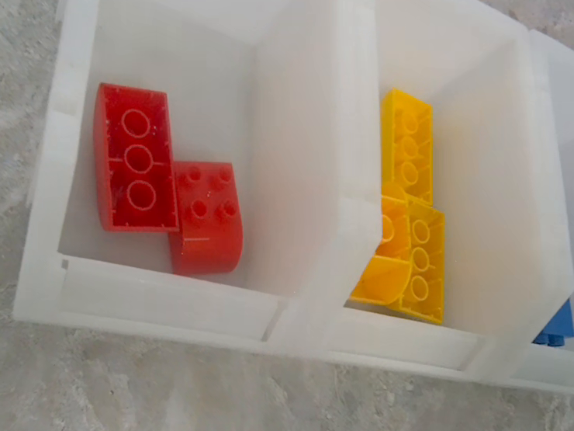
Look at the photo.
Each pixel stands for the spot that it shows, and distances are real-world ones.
- direct distance the point at 364,297–the point at 3,157: 0.182 metres
- direct distance the point at 15,408–the point at 95,334: 0.043 metres
- direct distance the point at 88,270–the point at 110,338: 0.052 metres
- the point at 88,270 depth from viewpoint: 0.183 metres
